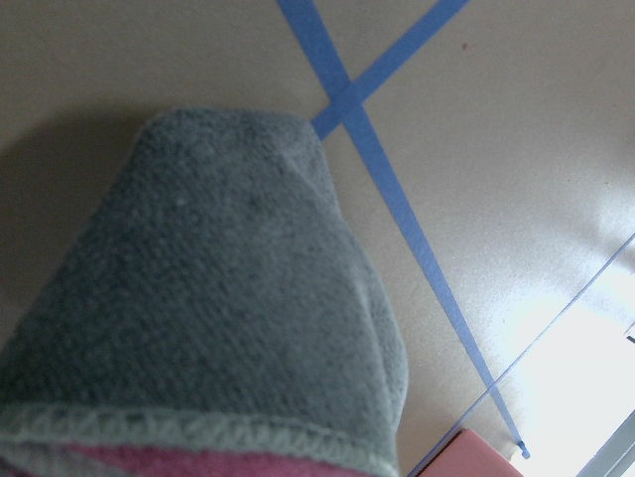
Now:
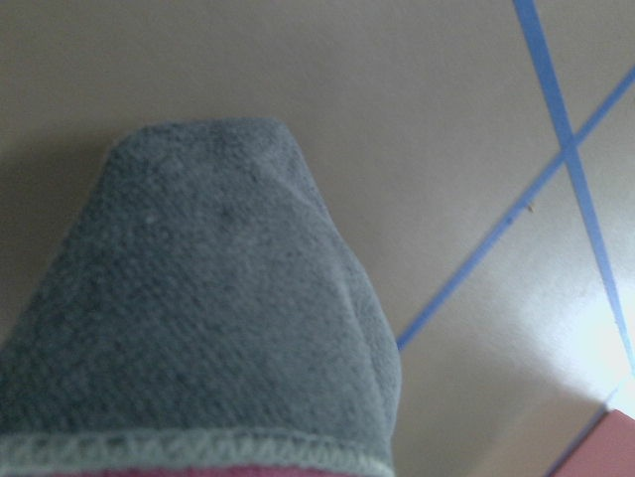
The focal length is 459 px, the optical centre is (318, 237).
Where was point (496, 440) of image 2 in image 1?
out of view
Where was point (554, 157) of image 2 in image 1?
[320, 114]
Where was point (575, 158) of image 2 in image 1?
[364, 122]
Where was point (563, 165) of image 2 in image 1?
[341, 130]
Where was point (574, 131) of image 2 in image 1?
[356, 77]
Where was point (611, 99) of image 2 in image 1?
[421, 37]
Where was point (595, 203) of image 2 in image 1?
[411, 193]
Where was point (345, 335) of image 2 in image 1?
moved
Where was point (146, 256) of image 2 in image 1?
moved
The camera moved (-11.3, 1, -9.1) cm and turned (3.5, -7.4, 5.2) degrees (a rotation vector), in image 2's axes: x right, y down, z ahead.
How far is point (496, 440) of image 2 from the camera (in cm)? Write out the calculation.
Same point in image 1: out of view, so can't triangulate
Estimated depth: about 38.7 cm
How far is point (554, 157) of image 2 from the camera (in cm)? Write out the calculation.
Same point in image 1: (320, 114)
Lens distortion: small
Without the rotation = (320, 114) rotated by (-3.5, 7.4, -5.2) degrees = (369, 140)
Parallax in x = 369 - 554 = -185 px
Pixels from centre = 369 - 318 = 51 px
Depth = (focal length * move right - pixels from centre * move ahead) / parallax = (459 * (-11.3) - 51 * (-9.1)) / (-185) = (-5186.7 - (-464.1)) / (-185) = -4722.6 / (-185) = 25.5 cm
